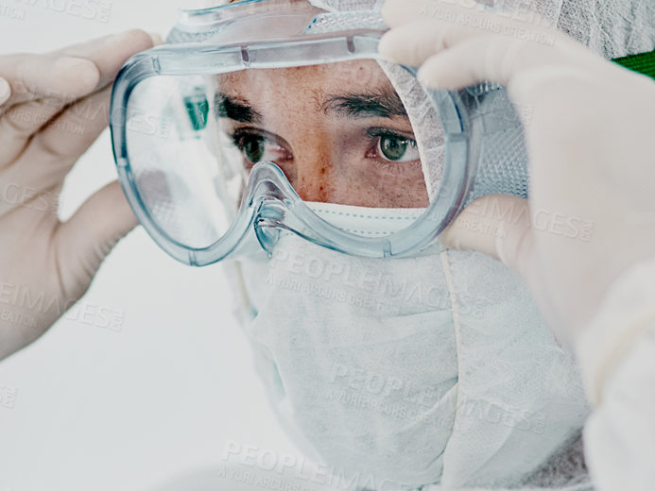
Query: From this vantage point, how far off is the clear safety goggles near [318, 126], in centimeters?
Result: 59.1 cm
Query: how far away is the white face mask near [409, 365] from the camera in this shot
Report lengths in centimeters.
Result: 59.9 cm
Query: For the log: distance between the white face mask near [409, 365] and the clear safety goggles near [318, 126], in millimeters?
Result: 90 mm
